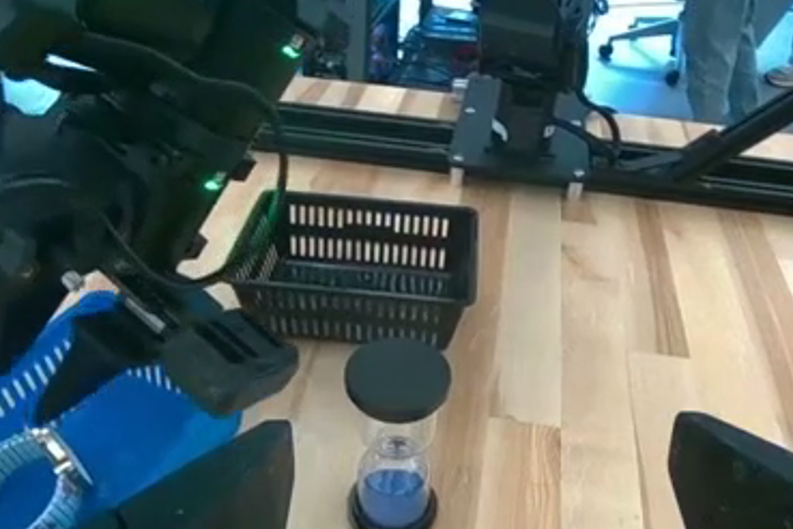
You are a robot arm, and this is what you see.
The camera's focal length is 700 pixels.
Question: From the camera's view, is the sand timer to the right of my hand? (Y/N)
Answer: N

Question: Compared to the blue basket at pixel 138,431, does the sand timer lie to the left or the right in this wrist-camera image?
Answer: right

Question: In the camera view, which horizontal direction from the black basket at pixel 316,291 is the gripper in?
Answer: right

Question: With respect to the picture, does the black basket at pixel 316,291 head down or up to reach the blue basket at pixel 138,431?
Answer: down

